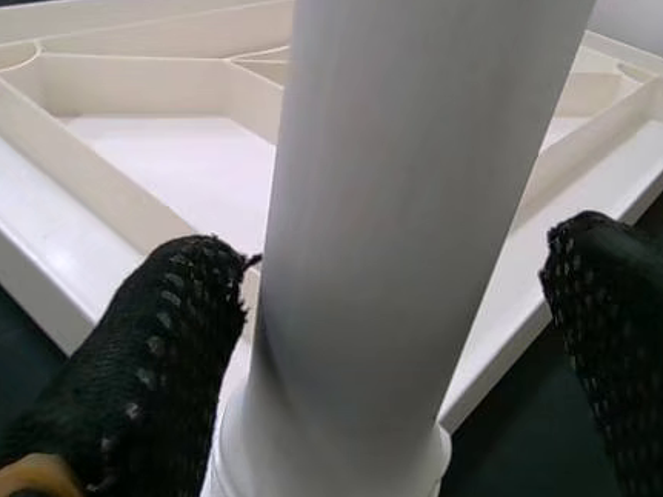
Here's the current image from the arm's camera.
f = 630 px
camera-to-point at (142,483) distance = 6.2 centimeters.
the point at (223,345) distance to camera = 8.6 centimeters.
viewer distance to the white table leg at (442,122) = 7.1 centimeters.
